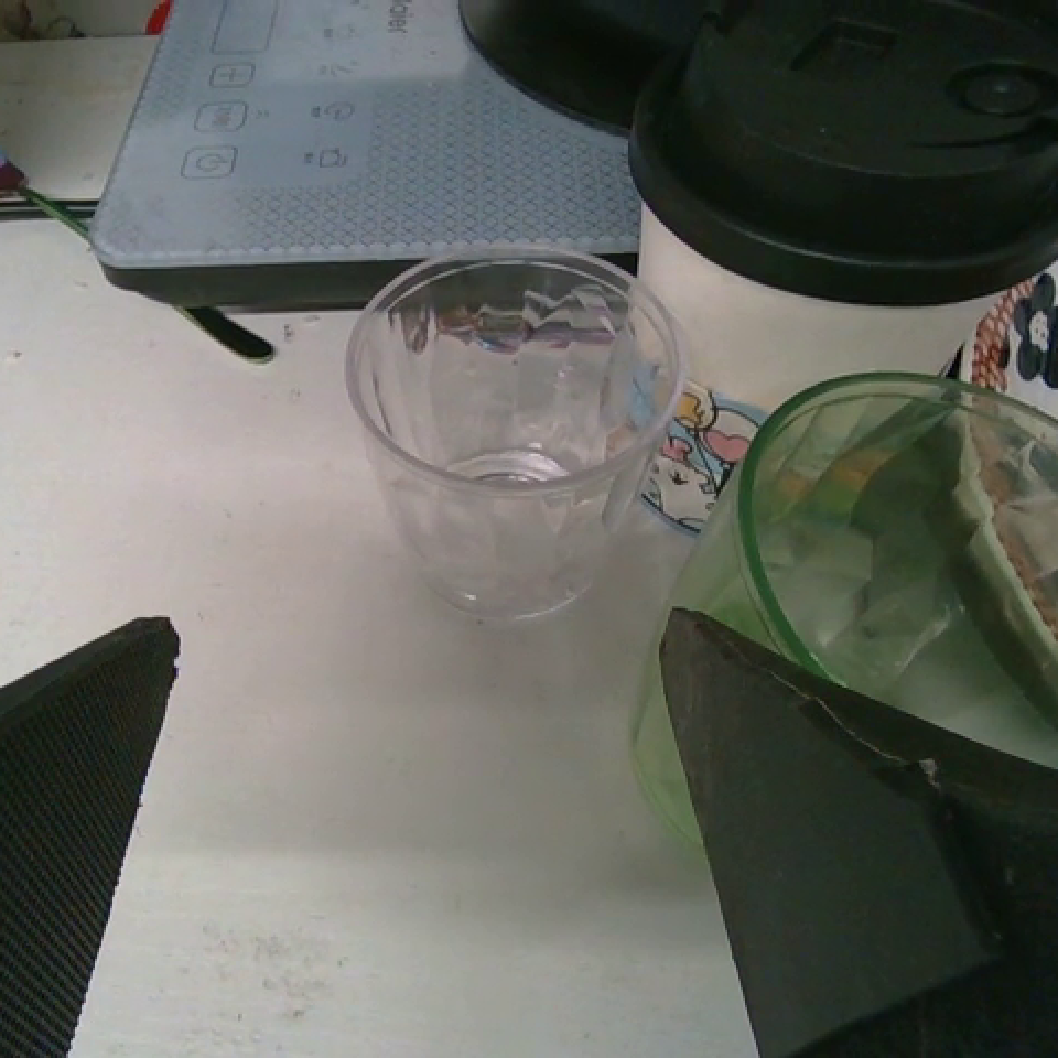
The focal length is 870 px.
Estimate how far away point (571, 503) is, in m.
0.188
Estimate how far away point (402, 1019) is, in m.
0.188
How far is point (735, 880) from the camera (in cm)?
11.6
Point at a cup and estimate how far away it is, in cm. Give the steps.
Position in the image: (516, 375)
Edges: (478, 253), (584, 592)
Span in the image = √((584 − 478)² + (592 − 253)²) = 355 px
True span ≈ 9.3 cm
Distance = focal length × true span ÷ span in the image = 870 × 9.3 ÷ 355 = 22.8 cm
